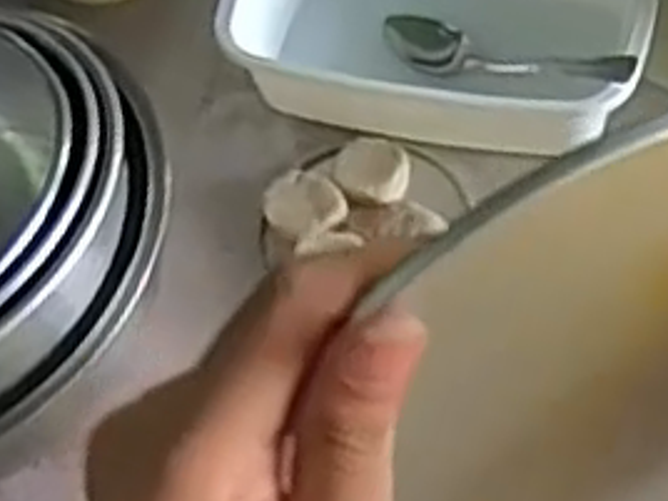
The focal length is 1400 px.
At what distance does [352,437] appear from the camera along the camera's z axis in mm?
231

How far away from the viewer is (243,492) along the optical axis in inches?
9.05

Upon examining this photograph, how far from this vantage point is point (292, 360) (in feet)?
0.752

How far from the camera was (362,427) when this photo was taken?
9.07 inches

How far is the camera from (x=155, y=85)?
2.714ft

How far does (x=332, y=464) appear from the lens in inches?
9.09

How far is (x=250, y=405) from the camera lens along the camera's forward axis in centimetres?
22.9

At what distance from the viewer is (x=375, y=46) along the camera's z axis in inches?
32.44
